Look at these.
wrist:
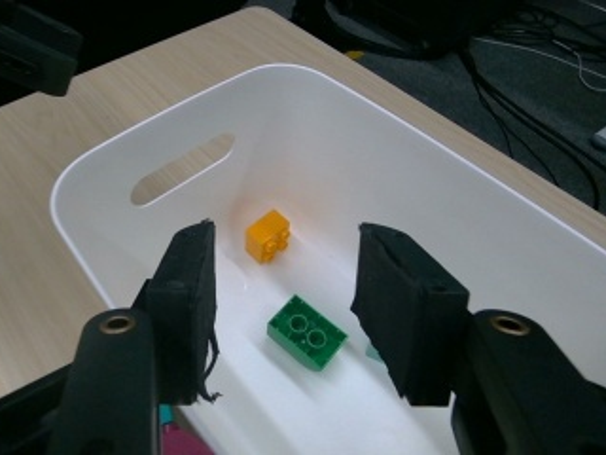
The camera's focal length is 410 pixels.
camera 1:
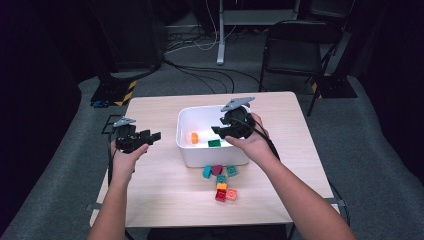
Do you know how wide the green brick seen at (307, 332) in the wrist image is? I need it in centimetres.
4.6 centimeters
